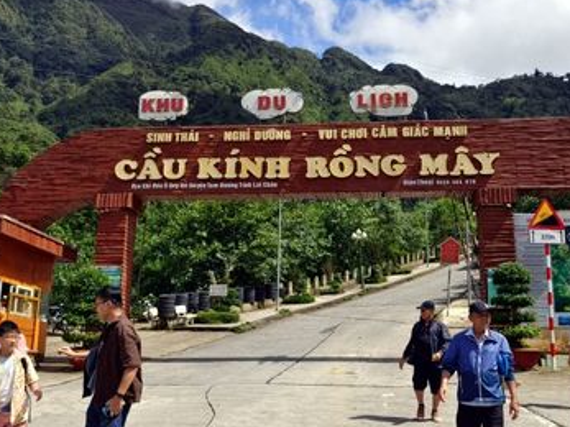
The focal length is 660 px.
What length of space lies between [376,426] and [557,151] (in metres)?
12.2

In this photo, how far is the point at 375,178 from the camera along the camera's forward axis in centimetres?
1912

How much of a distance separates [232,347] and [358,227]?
3433 centimetres

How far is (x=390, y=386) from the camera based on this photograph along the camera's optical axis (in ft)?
43.1

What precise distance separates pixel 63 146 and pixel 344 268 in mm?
41988

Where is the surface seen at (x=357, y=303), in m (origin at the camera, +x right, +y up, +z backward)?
(4.89, -6.04, -44.08)

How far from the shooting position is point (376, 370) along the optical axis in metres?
15.9

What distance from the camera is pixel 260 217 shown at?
41.4 metres

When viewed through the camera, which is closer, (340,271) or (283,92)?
(283,92)

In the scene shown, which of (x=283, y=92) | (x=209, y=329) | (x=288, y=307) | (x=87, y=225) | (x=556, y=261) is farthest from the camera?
(x=87, y=225)

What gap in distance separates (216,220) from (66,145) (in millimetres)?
20395

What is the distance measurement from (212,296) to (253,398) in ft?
80.9

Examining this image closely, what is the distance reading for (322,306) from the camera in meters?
42.2

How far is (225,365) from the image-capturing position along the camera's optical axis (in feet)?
57.4

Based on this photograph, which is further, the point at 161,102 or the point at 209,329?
the point at 209,329

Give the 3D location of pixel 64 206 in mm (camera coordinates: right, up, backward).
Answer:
(-6652, 221, -20185)

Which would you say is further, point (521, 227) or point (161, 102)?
point (161, 102)

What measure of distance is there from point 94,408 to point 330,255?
50067 mm

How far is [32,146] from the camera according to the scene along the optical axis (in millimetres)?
76820

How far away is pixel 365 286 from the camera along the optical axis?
182ft

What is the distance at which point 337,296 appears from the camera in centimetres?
4912

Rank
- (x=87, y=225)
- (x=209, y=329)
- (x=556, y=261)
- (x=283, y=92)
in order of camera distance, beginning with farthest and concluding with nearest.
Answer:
(x=87, y=225) > (x=209, y=329) > (x=283, y=92) > (x=556, y=261)

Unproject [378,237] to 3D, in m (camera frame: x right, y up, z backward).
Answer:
(8.40, -2.14, -58.51)
